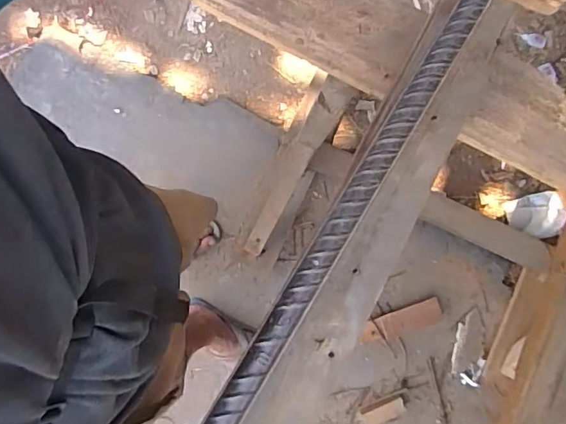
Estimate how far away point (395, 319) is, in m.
1.252
